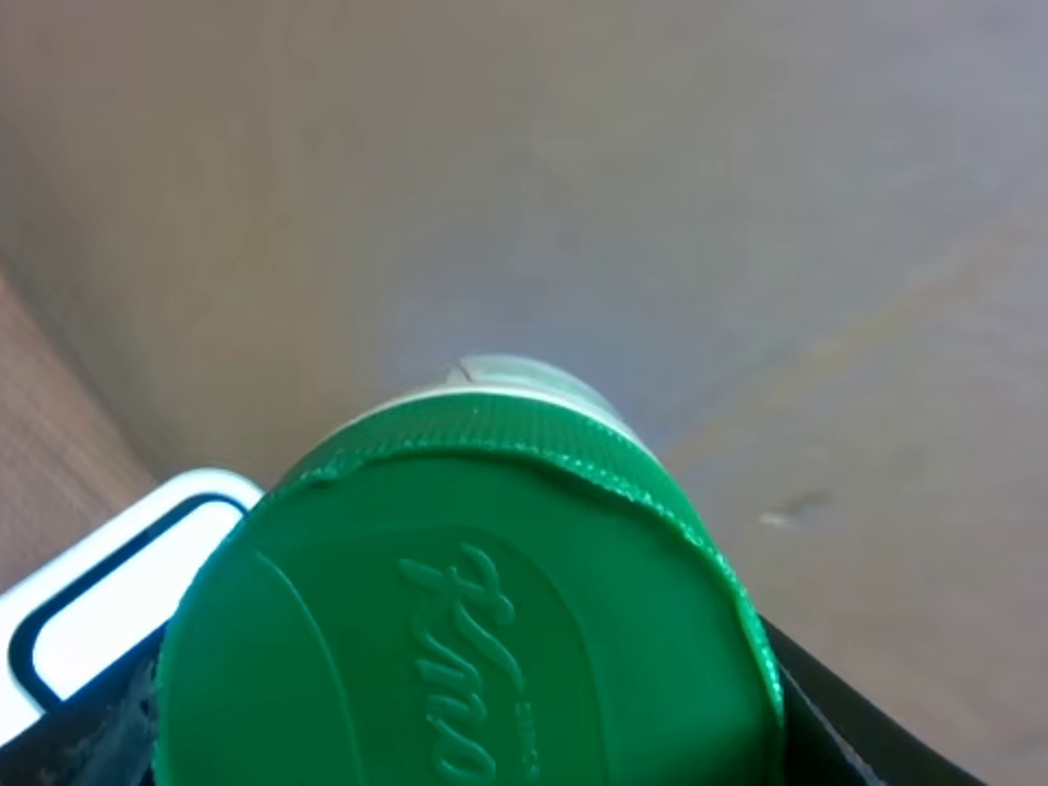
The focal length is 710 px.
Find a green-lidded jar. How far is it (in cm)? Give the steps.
Position in the image: (463, 621)
Endpoints: (201, 570), (730, 570)
Span in pixels = 730 − 201 = 529 px
Actual span ≈ 5.2 cm
Depth = focal length × actual span ÷ span in pixels = 710 × 5.2 ÷ 529 = 7.0 cm
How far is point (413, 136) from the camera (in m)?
0.249
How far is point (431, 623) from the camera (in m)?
0.069
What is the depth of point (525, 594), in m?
0.068
